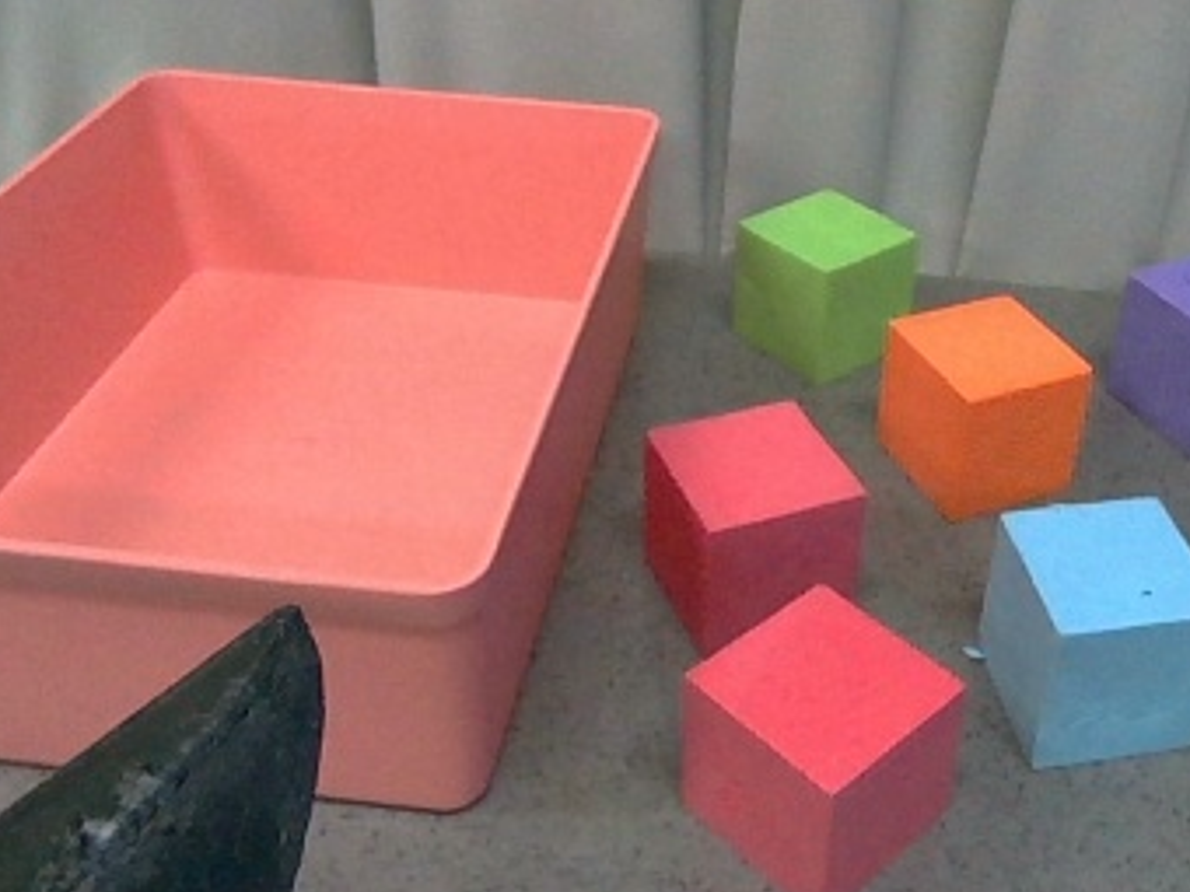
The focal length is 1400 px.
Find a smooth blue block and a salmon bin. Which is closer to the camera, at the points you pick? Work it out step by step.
Smooth blue block: pixel (1104, 631), depth ≈ 42.6 cm
Salmon bin: pixel (271, 344), depth ≈ 63.8 cm
Comparison: 42.6 < 63.8
Answer: smooth blue block
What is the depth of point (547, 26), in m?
0.684
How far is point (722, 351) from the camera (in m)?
0.662
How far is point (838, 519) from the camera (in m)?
0.478
